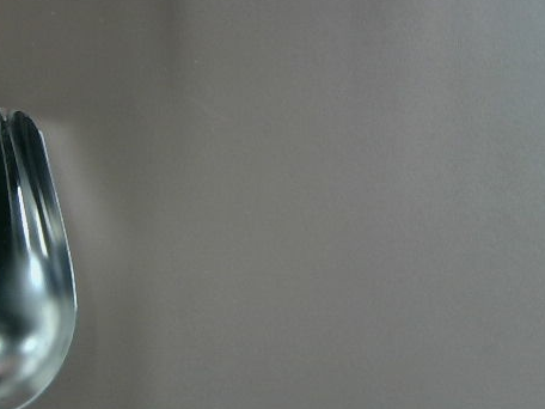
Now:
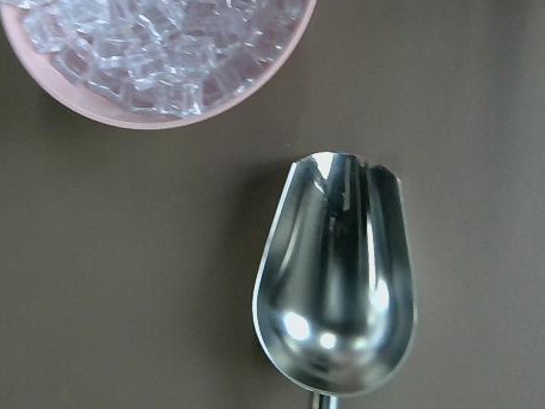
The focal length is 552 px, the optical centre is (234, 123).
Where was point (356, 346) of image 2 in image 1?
[26, 344]
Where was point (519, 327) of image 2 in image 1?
[221, 273]
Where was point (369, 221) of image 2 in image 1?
[19, 189]
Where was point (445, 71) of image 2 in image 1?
out of view
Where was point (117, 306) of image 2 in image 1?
out of view
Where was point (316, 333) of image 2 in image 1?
out of view
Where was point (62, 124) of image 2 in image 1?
out of view
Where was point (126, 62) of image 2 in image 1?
out of view
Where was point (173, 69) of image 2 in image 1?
out of view
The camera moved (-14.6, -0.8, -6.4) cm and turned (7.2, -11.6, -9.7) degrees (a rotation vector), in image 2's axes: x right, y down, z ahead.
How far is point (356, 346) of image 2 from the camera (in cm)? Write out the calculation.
Same point in image 1: (26, 344)
Lens distortion: small
With the camera's turn undone = (26, 344) rotated by (-7.2, 11.6, 9.7) degrees = (99, 383)
Shift in x = 99 - 356 = -257 px
Pixels from centre = 99 - 234 = -135 px
Depth = (focal length · move right - pixels from centre · move ahead) / shift = (552 · (-14.6) - (-135) · (-6.4)) / (-257) = (-8059.2 - 864) / (-257) = -8923.2 / (-257) = 34.7 cm
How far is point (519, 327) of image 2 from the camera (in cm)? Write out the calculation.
Same point in image 1: (221, 273)
Lens distortion: small
With the camera's turn undone = (221, 273) rotated by (-7.2, 11.6, 9.7) degrees = (302, 358)
Shift in x = 302 - 519 = -217 px
Pixels from centre = 302 - 234 = 68 px
Depth = (focal length · move right - pixels from centre · move ahead) / shift = (552 · (-14.6) - 68 · (-6.4)) / (-217) = (-8059.2 - (-435.2)) / (-217) = -7624 / (-217) = 35.1 cm
